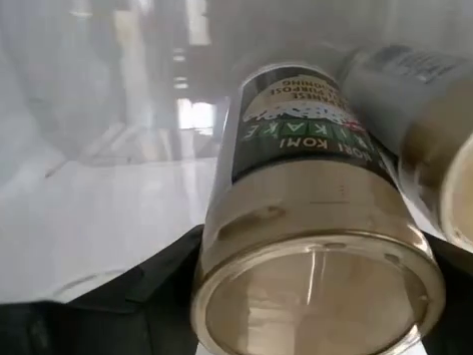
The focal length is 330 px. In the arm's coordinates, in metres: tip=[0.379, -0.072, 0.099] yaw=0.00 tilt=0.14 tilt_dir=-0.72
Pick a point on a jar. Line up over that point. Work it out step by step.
Jar: at (315, 271)
Spot straight below the gripper: (305, 235)
Gap right in the picture ≈ -0.005 m (measured in the arm's xy plane; from this camera angle, the point appears right of the landing spot)
Gap up in the picture ≈ 0.016 m (measured in the arm's xy plane; from this camera angle, the point appears below the landing spot)
Picture right, in the arm's axes = (cos(yaw), sin(yaw)) = (cos(0.00), sin(0.00)) = (1.000, 0.000)
Picture up, in the arm's axes = (-sin(yaw), cos(yaw)) = (0.000, 1.000)
Move = gap right * picture right + gap up * picture up = -0.005 * (1.000, 0.000) + 0.016 * (0.000, 1.000) = (-0.005, 0.016) m
New position = tip + move = (0.379, -0.072) + (-0.005, 0.016) = (0.374, -0.056) m
Distance to move = sqrt((-0.005)^2 + 0.016^2) = 0.017 m
Lined up before the move (within 0.02 m)? 0.017 < 0.02, so yes
